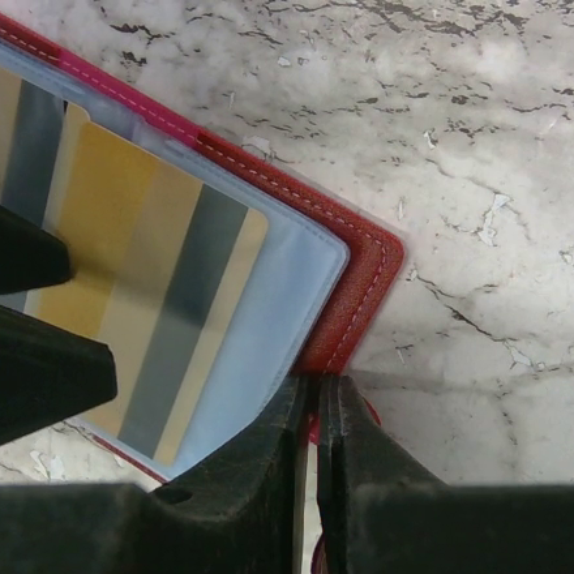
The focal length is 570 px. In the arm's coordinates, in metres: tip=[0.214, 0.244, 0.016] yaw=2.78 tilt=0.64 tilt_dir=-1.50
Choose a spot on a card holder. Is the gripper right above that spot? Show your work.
Card holder: at (364, 292)
Where the gripper would land: (325, 378)
Gap right in the picture: about 0.011 m
Gap up in the picture: about 0.025 m
Picture right, in the arm's axes = (cos(yaw), sin(yaw)) = (cos(2.78), sin(2.78)) = (-0.935, 0.354)
Picture up, in the arm's axes = (-sin(yaw), cos(yaw)) = (-0.354, -0.935)
Move = gap right * picture right + gap up * picture up = 0.011 * (-0.935, 0.354) + 0.025 * (-0.354, -0.935) = (-0.019, -0.019) m
New position = tip + move = (0.214, 0.244) + (-0.019, -0.019) = (0.195, 0.225) m
Distance to move = sqrt((-0.019)^2 + (-0.019)^2) = 0.027 m
Lined up (within 0.02 m)? 0.027 >= 0.02, so no
